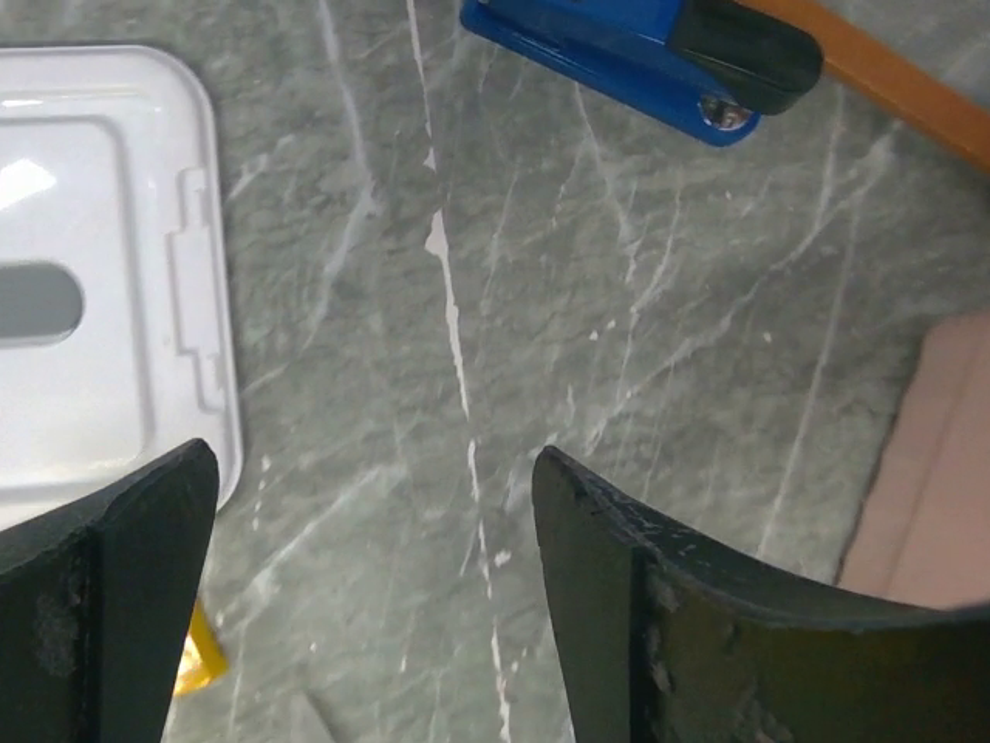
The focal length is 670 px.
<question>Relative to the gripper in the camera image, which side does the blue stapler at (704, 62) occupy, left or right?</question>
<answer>Right</answer>
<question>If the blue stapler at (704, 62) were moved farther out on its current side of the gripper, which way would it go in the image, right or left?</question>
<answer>Right</answer>
